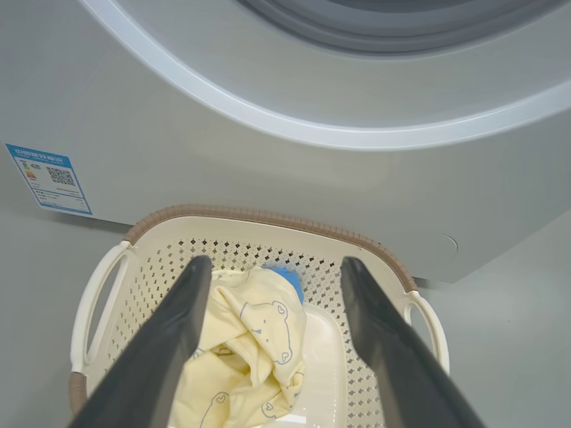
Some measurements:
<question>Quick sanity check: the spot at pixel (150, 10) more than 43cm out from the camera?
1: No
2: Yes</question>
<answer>1</answer>
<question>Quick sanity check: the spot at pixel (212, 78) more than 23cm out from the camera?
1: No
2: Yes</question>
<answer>2</answer>
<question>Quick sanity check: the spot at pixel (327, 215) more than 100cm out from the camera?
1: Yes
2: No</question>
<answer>2</answer>
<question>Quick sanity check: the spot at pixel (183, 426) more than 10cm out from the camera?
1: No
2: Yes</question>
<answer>2</answer>
